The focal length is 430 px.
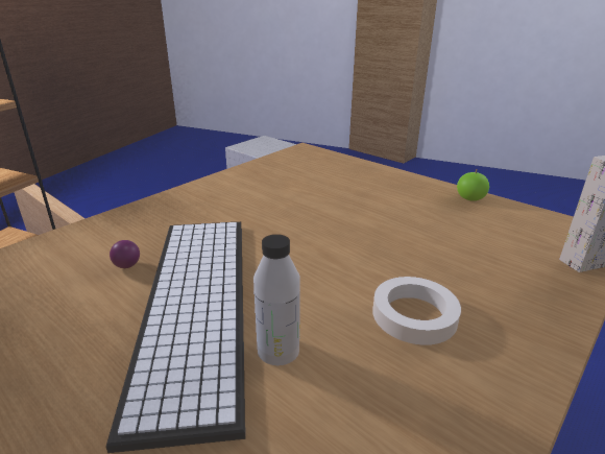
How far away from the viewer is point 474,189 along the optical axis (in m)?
0.879

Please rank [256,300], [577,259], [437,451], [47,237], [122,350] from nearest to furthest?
[437,451] < [256,300] < [122,350] < [577,259] < [47,237]

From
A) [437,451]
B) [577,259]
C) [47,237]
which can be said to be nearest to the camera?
[437,451]

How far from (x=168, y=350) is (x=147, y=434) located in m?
0.107

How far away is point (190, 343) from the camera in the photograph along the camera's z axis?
1.705 feet

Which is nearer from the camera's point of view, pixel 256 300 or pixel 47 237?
pixel 256 300

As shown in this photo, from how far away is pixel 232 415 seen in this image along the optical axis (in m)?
0.431

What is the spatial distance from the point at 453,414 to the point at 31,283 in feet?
1.986

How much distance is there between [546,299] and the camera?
62.8 cm

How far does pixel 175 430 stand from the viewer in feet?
1.377

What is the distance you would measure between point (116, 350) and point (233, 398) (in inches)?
6.99

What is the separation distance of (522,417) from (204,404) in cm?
32.5

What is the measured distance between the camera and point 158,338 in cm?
52.8

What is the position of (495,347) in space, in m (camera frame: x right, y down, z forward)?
(0.238, 0.148, 0.543)

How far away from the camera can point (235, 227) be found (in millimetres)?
773

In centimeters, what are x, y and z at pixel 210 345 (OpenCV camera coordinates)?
(-11.0, 14.1, 51.4)

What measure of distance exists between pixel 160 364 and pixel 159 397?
0.147 feet

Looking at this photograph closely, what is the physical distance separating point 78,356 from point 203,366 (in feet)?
0.529

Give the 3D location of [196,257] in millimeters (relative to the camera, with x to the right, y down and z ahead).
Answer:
(-168, 48, 683)

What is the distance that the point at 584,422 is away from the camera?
1446mm

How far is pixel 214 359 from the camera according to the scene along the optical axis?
19.52 inches

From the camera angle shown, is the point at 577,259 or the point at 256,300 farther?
the point at 577,259
